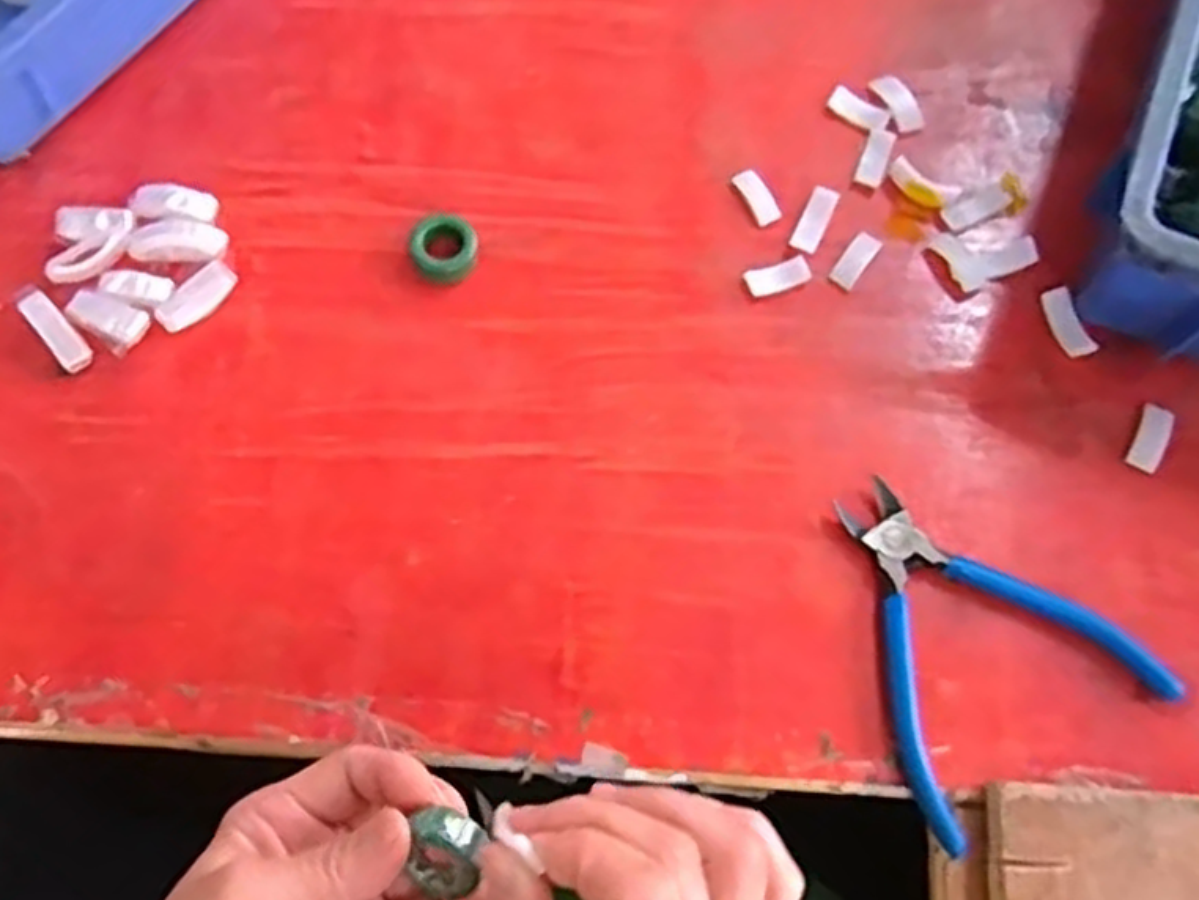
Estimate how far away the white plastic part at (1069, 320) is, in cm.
47.7
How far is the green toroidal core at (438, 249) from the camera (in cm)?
48.6
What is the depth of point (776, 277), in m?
0.484
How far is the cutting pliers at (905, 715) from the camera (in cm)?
43.5
